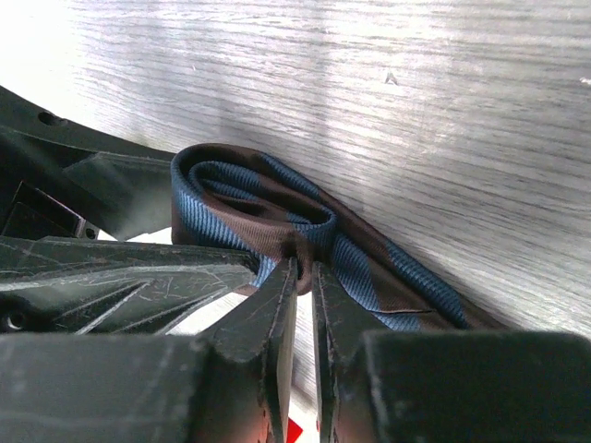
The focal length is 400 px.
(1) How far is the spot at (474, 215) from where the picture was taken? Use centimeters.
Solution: 11.0 centimeters.
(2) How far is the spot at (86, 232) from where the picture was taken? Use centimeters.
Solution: 19.6 centimeters.
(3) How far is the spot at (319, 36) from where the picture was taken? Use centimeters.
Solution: 11.8 centimeters.
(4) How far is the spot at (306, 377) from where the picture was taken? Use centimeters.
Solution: 24.0 centimeters.
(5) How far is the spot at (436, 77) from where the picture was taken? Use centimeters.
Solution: 9.9 centimeters.
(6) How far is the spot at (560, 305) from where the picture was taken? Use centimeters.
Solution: 10.4 centimeters.
